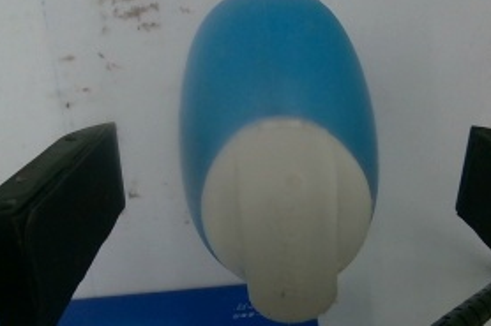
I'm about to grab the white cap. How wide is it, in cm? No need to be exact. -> 3 cm
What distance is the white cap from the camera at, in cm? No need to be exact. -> 6 cm
